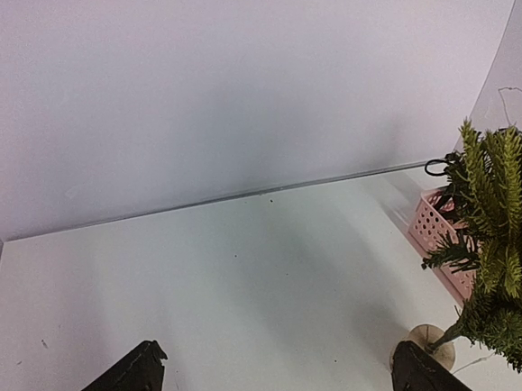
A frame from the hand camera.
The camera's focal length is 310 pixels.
> how far sideways is the tree from the tool tip
Use cm.
The left/right displacement of the tree relative to the tool tip is 11.5 centimetres to the right.
> What distance along the pointing axis separates the jaws from the tree (cm)?
The gripper's remaining advance to be level with the tree is 5.3 centimetres.
